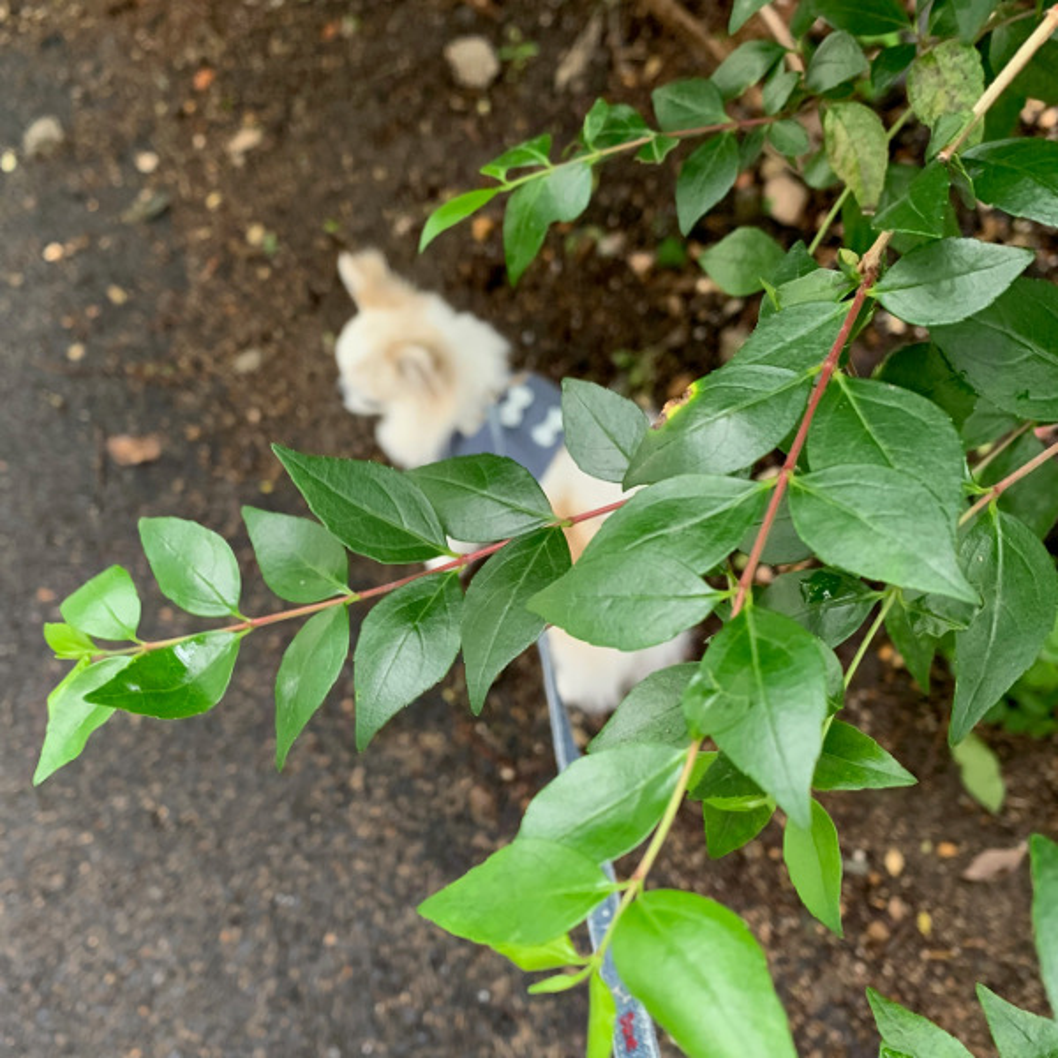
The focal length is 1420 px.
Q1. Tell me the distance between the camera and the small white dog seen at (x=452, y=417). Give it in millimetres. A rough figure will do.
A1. About 1046 millimetres

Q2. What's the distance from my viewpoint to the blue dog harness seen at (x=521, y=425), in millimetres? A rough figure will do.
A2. About 1058 millimetres

